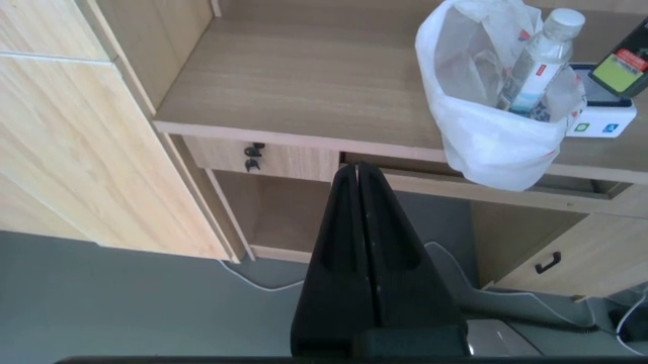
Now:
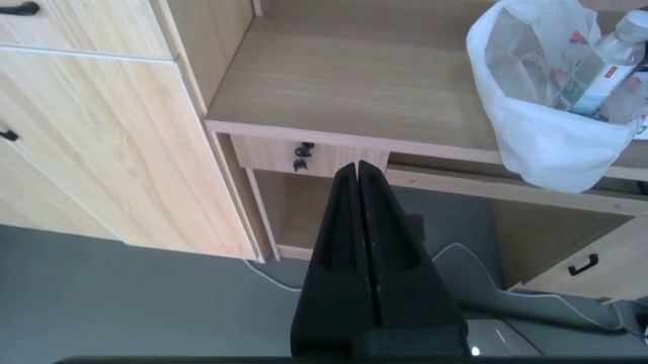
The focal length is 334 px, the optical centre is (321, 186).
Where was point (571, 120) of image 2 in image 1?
[505, 118]
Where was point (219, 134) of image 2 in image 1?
[172, 136]
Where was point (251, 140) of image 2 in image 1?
[203, 140]
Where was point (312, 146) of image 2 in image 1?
[262, 146]
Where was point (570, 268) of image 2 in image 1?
[537, 266]
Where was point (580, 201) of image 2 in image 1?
[536, 199]
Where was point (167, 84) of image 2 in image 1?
[110, 85]
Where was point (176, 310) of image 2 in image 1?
[151, 311]
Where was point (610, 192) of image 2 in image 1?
[562, 190]
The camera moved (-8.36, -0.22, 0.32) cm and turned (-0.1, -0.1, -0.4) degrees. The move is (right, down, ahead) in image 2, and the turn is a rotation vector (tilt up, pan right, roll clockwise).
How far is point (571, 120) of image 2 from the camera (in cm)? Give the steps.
In image 1: (505, 118)
Lens distortion: small
Without the rotation = (505, 118) rotated by (0.1, 0.1, 0.4) degrees = (506, 119)
Disparity in x = 506 - 571 = -65 px
Pixels from centre = 506 - 321 = 185 px
Depth = (focal length * move right - pixels from centre * move ahead) / disparity = (334 * (-8.36) - 185 * 0.32) / (-65) = (-2792.24 - 59.2) / (-65) = -2851.44 / (-65) = 43.9 cm
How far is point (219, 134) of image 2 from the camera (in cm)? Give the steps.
In image 1: (172, 136)
Lens distortion: small
Without the rotation = (172, 136) rotated by (0.1, 0.1, 0.4) degrees = (173, 134)
Disparity in x = 173 - 219 = -46 px
Pixels from centre = 173 - 321 = -148 px
Depth = (focal length * move right - pixels from centre * move ahead) / disparity = (334 * (-8.36) - (-148) * 0.32) / (-46) = (-2792.24 - (-47.36)) / (-46) = -2744.88 / (-46) = 59.7 cm
